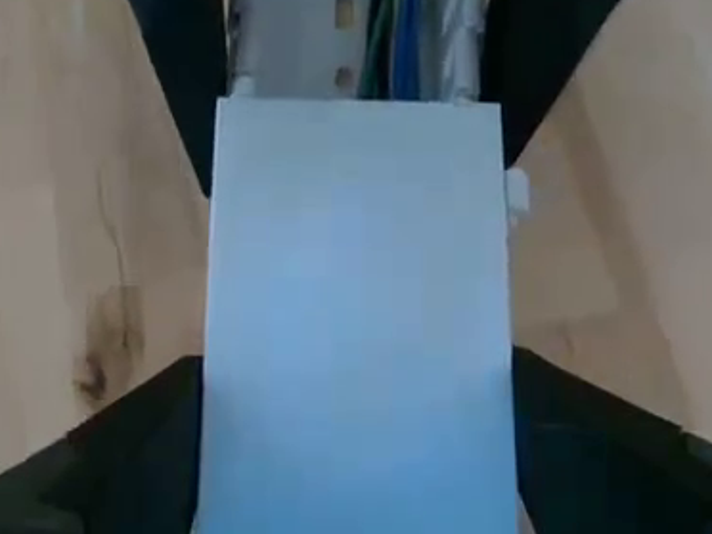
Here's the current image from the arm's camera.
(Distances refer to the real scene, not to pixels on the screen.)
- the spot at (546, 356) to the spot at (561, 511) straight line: 0.054 m
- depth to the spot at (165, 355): 0.133 m
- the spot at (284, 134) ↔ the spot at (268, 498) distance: 0.053 m
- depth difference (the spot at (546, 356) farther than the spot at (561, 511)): 0.051 m
